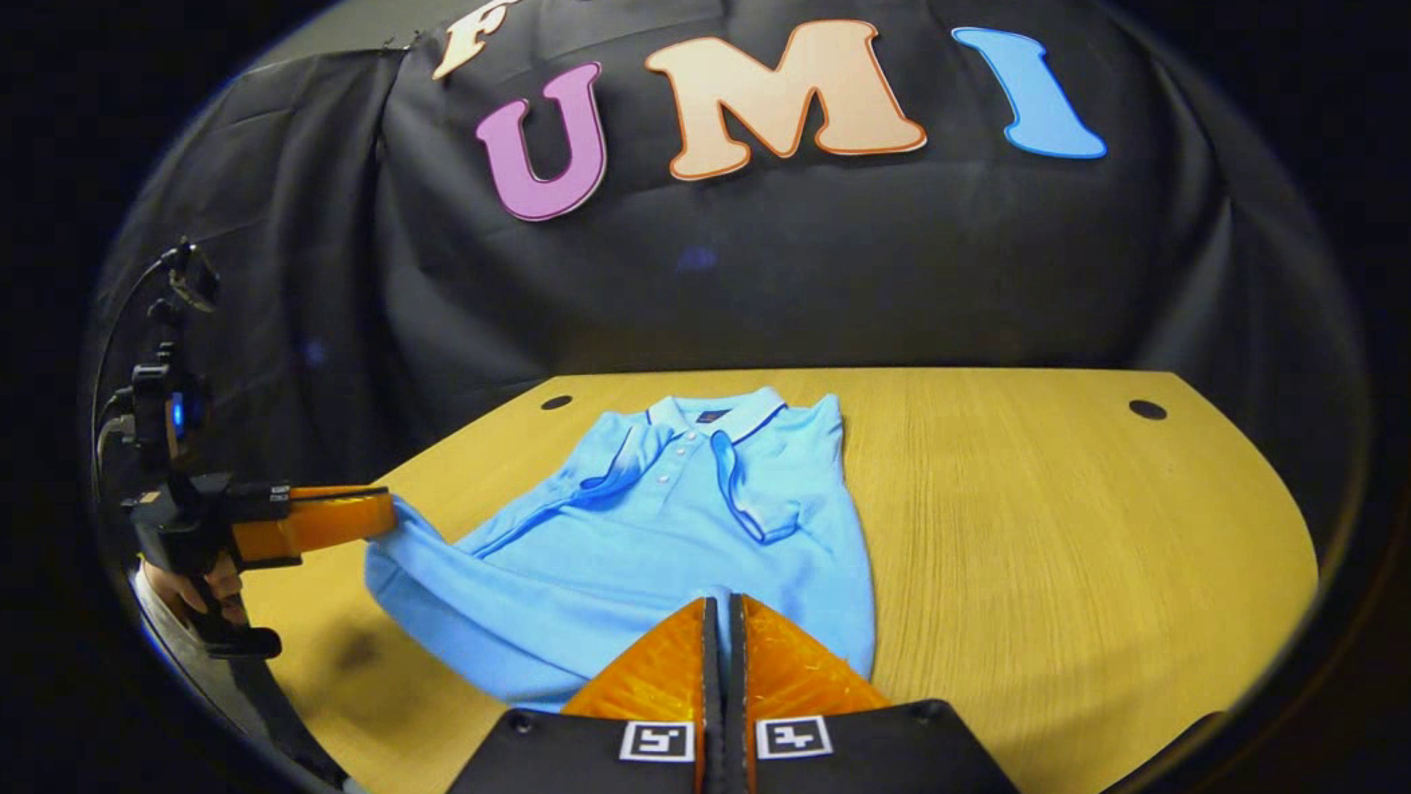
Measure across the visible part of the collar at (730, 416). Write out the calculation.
True size ≈ 15.1 cm
Edges: (651, 424), (778, 412)
Size in the image = √((778 - 651)² + (424 - 412)²) = 128 px
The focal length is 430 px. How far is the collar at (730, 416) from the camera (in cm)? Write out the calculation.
Depth = focal length · true size / size in the image = 430 · 15.1 / 128 = 50.7 cm
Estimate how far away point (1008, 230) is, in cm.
42.4
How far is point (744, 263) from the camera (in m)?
0.580
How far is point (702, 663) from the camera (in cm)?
9.4
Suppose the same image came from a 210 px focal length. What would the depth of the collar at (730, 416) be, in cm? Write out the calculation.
Depth = focal length · true size / size in the image = 210 · 15.1 / 128 = 24.8 cm
